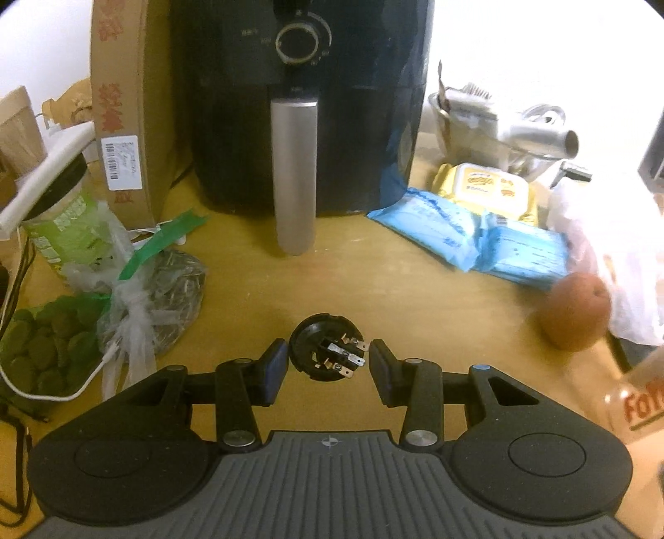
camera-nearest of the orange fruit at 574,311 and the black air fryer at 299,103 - The black air fryer
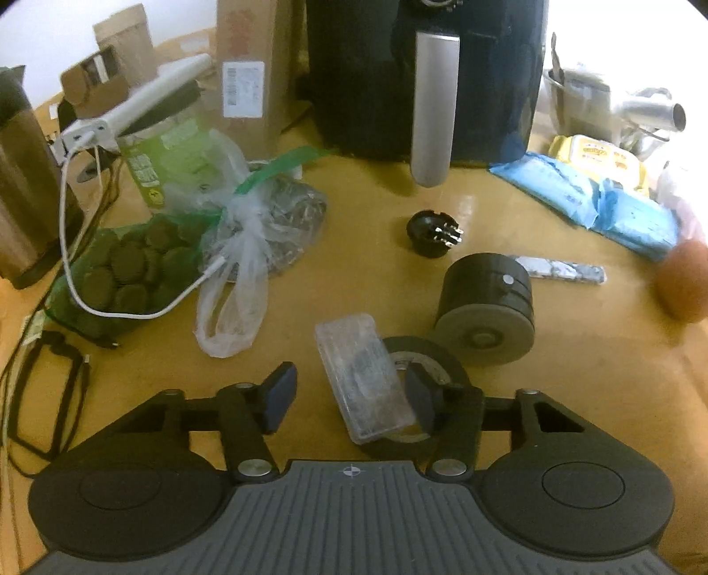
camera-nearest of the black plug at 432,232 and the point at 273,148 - The black plug at 432,232
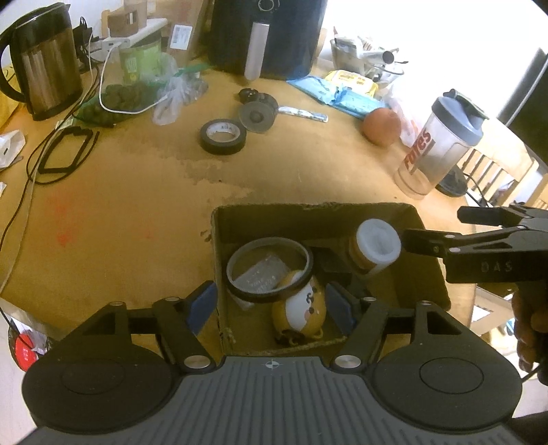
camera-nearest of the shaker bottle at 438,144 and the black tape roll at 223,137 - The shaker bottle
